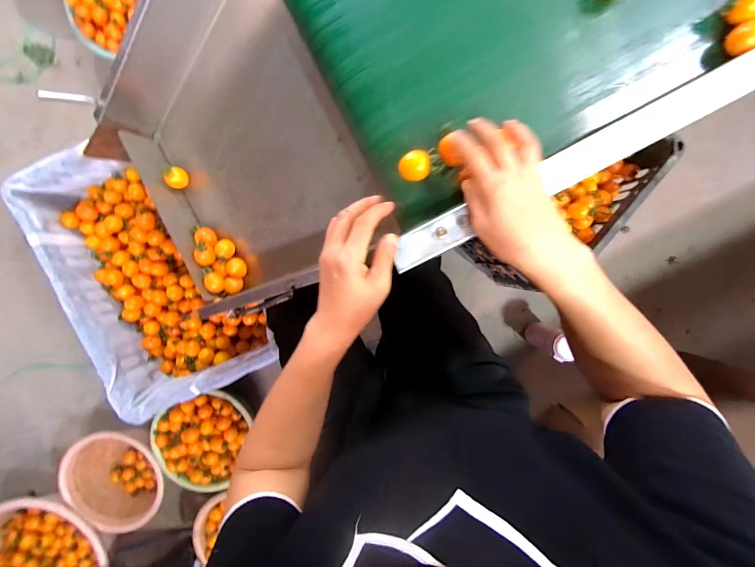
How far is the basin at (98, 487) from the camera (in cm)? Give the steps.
Opposite edges: (57, 482), (164, 482)
True size ≈ 28.7 cm
Size in pixels = 164 - 57 = 107 px
Focal length ≈ 320 px
Distance = focal length · true size / size in pixels = 320 · 28.7 / 107 = 85.8 cm
